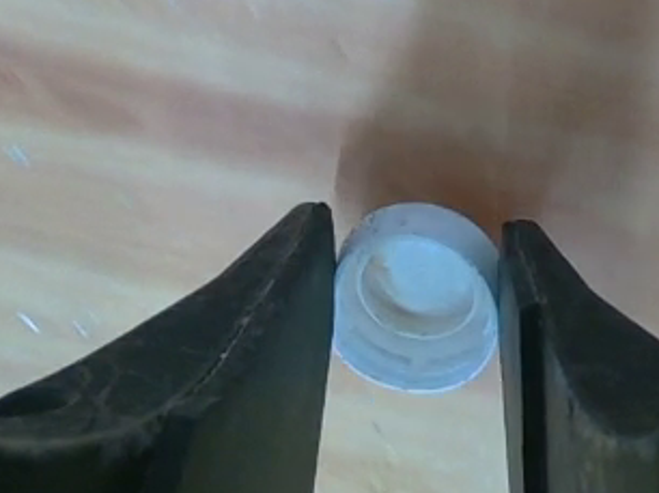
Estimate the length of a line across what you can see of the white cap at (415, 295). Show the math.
Actual size ≈ 3.1 cm
Edges: (415, 203), (415, 390)
Size in pixels = 390 − 203 = 187 px
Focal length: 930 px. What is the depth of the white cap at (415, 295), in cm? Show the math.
Depth = focal length × actual size ÷ size in pixels = 930 × 3.1 ÷ 187 = 15.4 cm
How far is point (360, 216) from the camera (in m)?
0.16
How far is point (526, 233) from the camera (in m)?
0.13
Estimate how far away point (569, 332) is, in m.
0.09
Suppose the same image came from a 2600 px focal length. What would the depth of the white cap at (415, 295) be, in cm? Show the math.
Depth = focal length × actual size ÷ size in pixels = 2600 × 3.1 ÷ 187 = 43.1 cm
